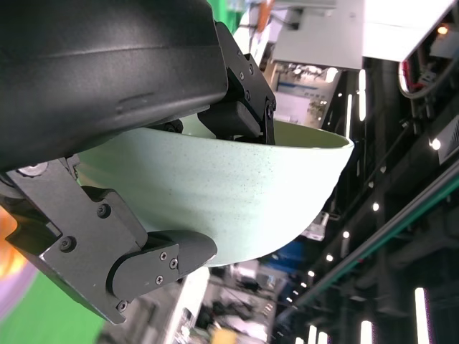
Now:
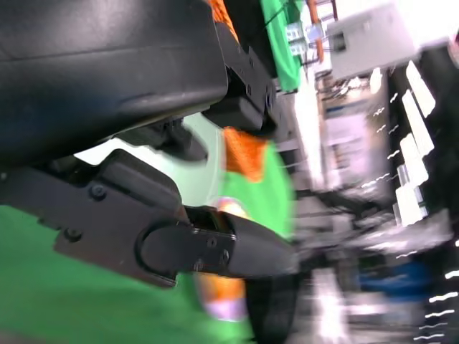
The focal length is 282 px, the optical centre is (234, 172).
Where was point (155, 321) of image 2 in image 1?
out of view
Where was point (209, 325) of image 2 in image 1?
out of view
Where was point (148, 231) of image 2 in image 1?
on the gripper
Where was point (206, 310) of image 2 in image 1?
out of view
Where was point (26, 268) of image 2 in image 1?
out of view
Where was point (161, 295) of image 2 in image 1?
out of view
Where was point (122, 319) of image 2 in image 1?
out of view
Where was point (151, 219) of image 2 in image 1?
on the gripper
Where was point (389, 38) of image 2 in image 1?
[343, 35]
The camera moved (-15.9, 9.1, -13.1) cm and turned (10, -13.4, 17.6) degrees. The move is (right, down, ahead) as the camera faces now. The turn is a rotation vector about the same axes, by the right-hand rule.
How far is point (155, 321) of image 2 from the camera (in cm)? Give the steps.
Match in image 1: out of view, so can't triangulate
Depth ≈ 35.1 cm
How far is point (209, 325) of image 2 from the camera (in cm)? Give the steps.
Match in image 1: out of view, so can't triangulate
Depth ≈ 41.5 cm
